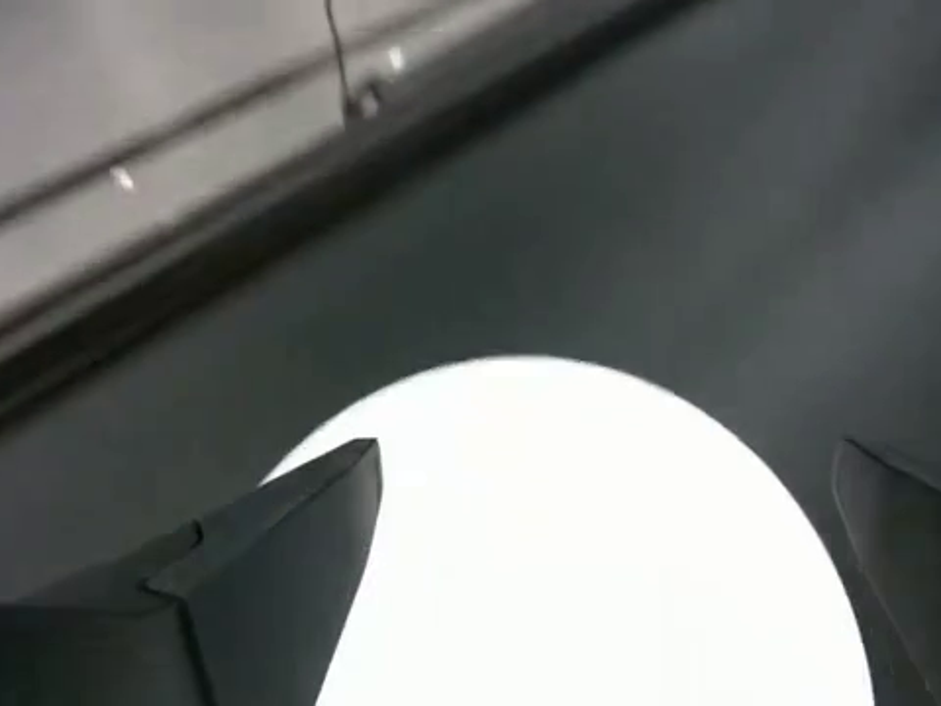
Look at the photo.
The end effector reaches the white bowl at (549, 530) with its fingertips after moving 1.2 cm left, 5.7 cm down and 6.4 cm forward.
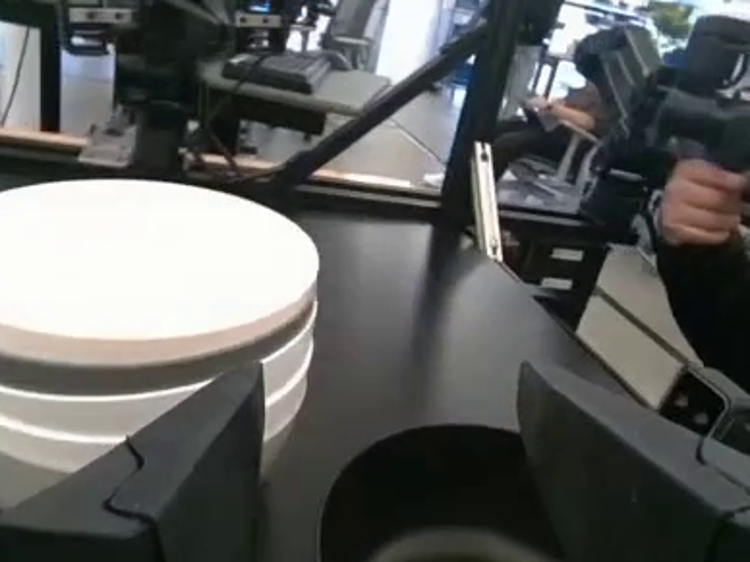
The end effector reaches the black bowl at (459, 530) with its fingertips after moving 4.7 cm right, 15.6 cm down and 14.3 cm forward.
